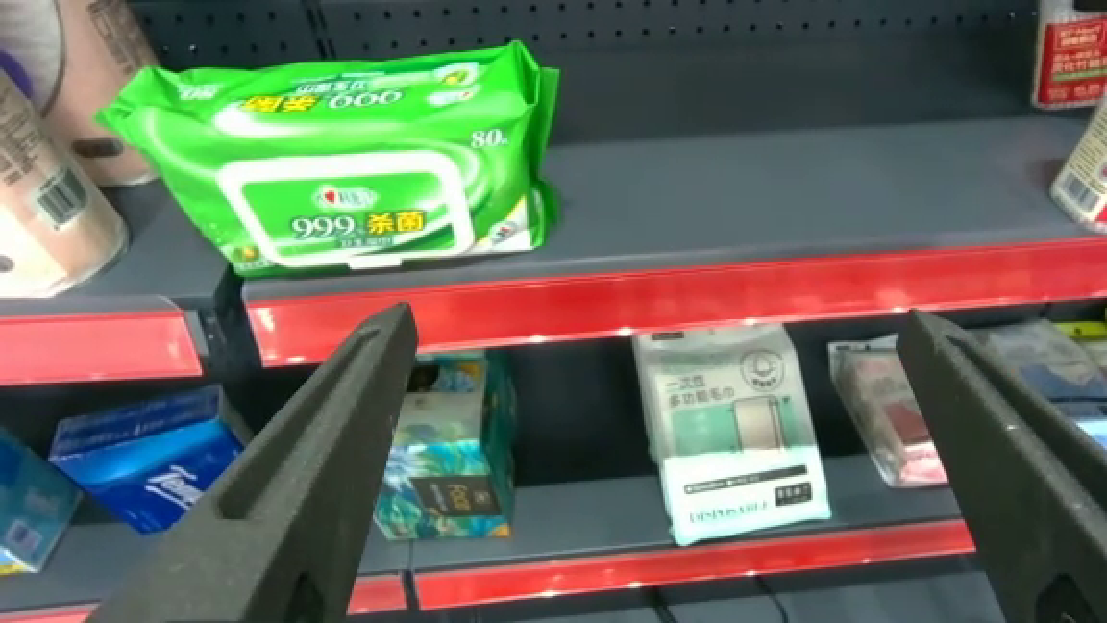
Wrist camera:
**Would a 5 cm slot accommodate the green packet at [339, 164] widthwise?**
No

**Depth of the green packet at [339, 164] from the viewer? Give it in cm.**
30.4 cm, roughly.

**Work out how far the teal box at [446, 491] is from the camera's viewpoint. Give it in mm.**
Around 621 mm.

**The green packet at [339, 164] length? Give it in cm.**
My estimate is 18.9 cm.

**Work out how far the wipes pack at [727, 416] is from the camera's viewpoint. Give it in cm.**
It's roughly 68.7 cm from the lens.

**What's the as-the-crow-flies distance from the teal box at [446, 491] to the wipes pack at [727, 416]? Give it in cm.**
I'd say 30.5 cm.

